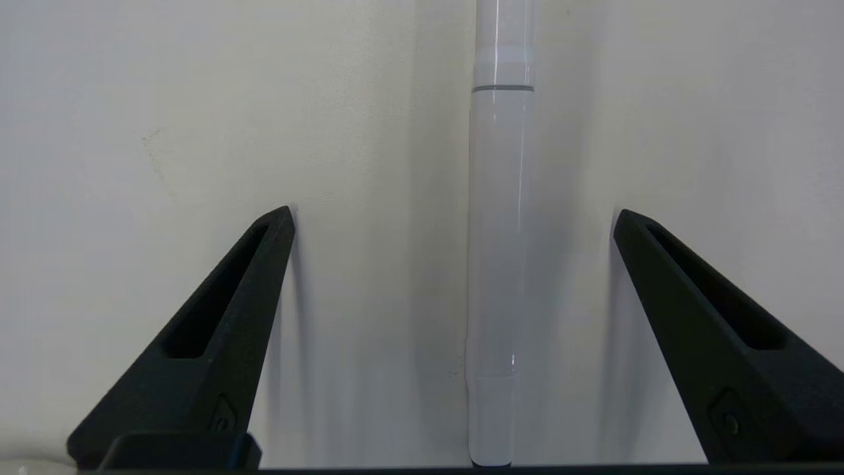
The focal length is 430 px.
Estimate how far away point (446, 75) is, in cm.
12.3
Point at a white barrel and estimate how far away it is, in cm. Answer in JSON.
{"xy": [498, 264], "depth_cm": 12.3}
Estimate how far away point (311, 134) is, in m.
0.13
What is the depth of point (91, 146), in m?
0.13
